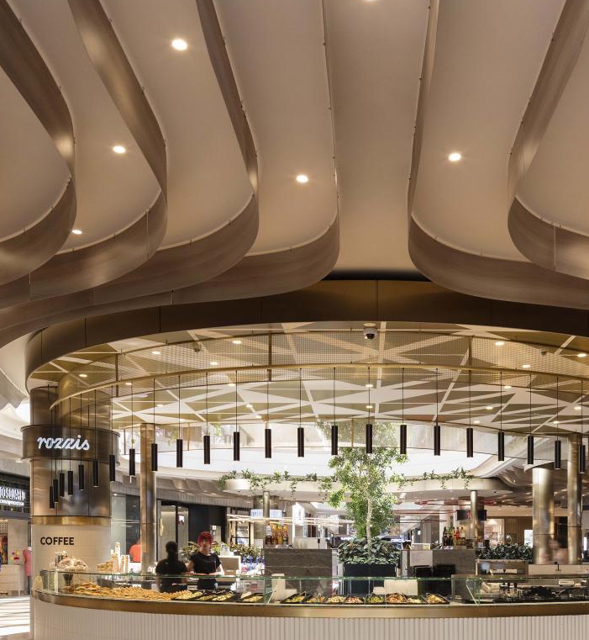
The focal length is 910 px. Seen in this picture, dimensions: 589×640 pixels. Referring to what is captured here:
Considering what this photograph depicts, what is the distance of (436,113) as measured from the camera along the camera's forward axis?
585cm

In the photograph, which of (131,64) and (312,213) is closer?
(131,64)

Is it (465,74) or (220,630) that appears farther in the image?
(220,630)

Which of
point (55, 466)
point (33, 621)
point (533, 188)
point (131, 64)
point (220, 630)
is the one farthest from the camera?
point (55, 466)

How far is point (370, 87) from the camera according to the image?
5.60 metres

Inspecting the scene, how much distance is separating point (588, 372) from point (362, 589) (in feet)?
15.3

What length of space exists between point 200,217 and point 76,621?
15.6 ft

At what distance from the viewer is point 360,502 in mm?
13314

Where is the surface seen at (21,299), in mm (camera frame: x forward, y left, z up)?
(8608, 2484, 171)

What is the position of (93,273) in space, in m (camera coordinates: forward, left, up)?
(8.15, 1.73, 0.39)

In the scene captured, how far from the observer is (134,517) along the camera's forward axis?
32.5m

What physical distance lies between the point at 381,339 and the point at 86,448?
19.4 ft

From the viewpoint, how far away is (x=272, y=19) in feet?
15.9

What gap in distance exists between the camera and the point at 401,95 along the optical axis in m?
5.68

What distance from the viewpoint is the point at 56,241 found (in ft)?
23.9

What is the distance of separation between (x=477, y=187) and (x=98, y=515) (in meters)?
10.2

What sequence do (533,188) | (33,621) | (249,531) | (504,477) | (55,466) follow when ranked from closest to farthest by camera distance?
(533,188) → (33,621) → (55,466) → (504,477) → (249,531)

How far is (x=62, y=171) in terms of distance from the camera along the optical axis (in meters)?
7.07

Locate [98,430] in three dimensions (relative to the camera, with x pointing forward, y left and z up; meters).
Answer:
(14.42, 3.04, -1.73)

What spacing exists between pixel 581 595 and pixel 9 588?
21.6 m

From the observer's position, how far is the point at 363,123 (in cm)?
615

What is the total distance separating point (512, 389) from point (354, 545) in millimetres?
3070

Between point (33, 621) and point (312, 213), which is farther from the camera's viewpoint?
point (33, 621)
